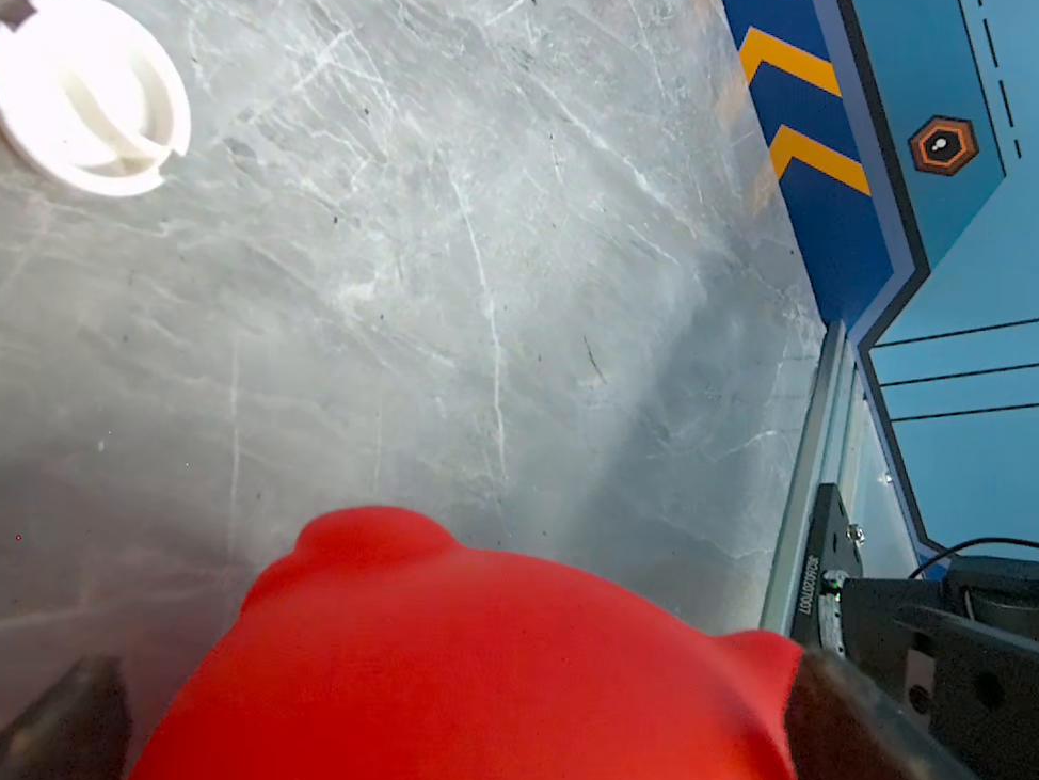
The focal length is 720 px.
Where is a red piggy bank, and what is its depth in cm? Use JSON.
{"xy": [452, 746], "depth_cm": 7.4}
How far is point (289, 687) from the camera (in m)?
0.080
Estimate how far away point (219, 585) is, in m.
0.140
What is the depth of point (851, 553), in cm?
48.3
